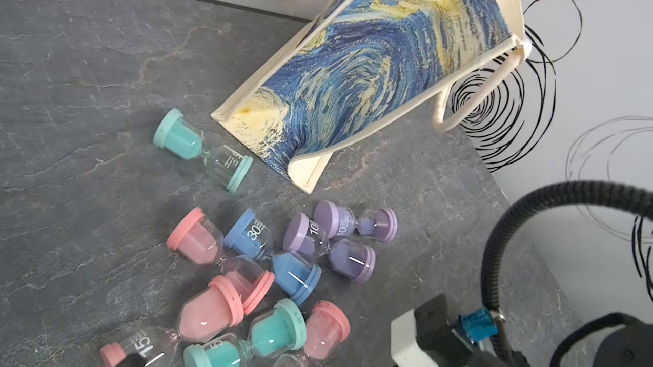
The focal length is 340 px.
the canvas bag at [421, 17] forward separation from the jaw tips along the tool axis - 280 mm
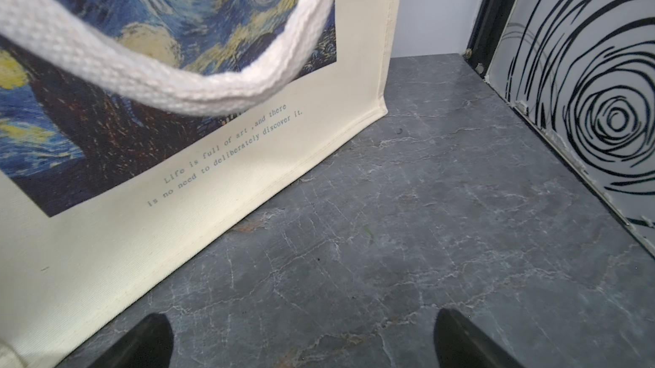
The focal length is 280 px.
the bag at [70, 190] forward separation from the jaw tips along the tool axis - 70 mm
